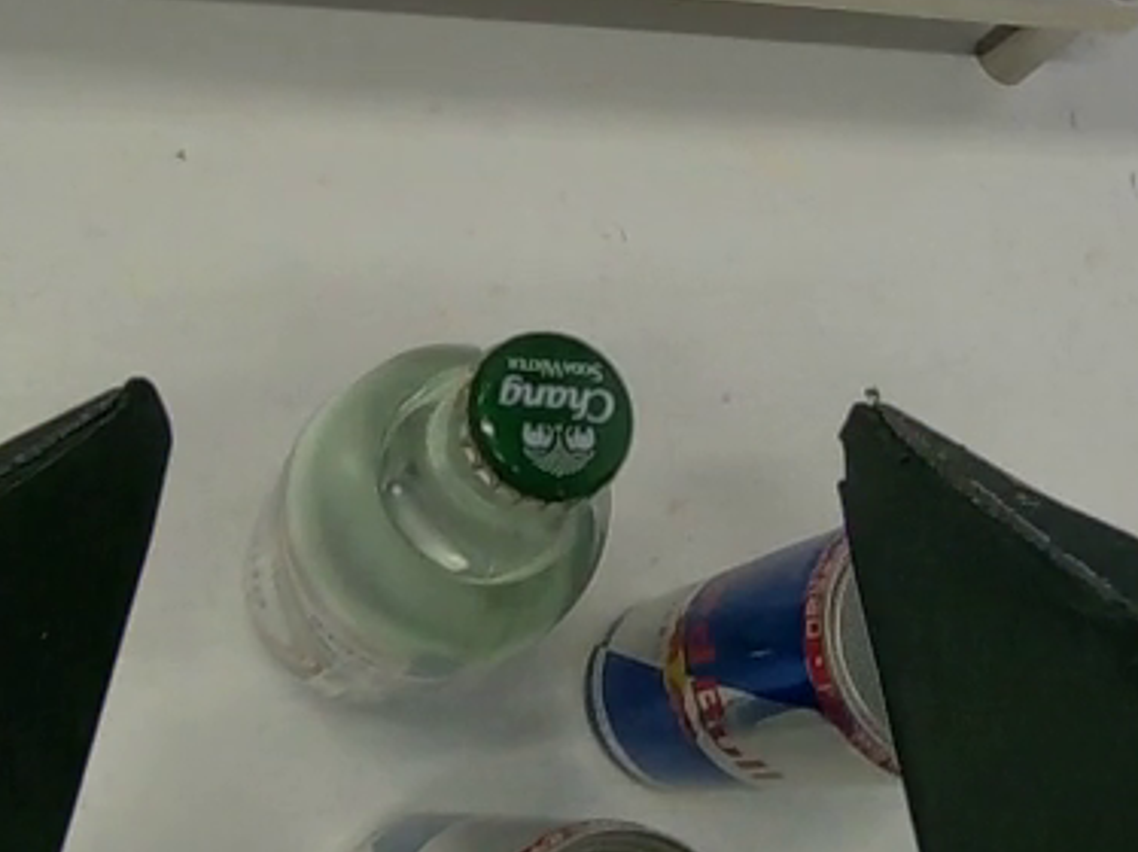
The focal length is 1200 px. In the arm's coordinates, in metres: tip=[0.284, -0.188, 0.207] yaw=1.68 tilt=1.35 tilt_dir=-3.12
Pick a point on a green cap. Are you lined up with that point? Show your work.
Green cap: pixel (546, 397)
Where the gripper would land if lowered vertically: (372, 547)
Error right in the image: about 0.016 m
Error up in the image: about 0.014 m
Image right, in the arm's axes = (cos(yaw), sin(yaw)) = (cos(1.68), sin(1.68)) = (-0.109, 0.994)
Image up, in the arm's axes = (-sin(yaw), cos(yaw)) = (-0.994, -0.109)
Move = error right * image right + error up * image up = 0.016 * (-0.109, 0.994) + 0.014 * (-0.994, -0.109) = (-0.016, 0.014) m
Goal = tip + move = (0.284, -0.188) + (-0.016, 0.014) = (0.268, -0.174) m
Length of the move = sqrt((-0.016)^2 + 0.014^2) = 0.021 m
Lined up (within 0.02 m)? 0.021 >= 0.02, so no
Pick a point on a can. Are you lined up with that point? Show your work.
Can: pixel (728, 683)
Where the gripper would land if lowered vertically: (372, 547)
Error right in the image: about 0.086 m
Error up in the image: about -0.014 m
Image right, in the arm's axes = (cos(yaw), sin(yaw)) = (cos(1.68), sin(1.68)) = (-0.109, 0.994)
Image up, in the arm's axes = (-sin(yaw), cos(yaw)) = (-0.994, -0.109)
Move = error right * image right + error up * image up = 0.086 * (-0.109, 0.994) + (-0.014) * (-0.994, -0.109) = (0.005, 0.087) m
Goal = tip + move = (0.284, -0.188) + (0.005, 0.087) = (0.289, -0.101) m
Length of the move = sqrt(0.005^2 + 0.087^2) = 0.087 m
Lined up (within 0.02 m)? 0.087 >= 0.02, so no
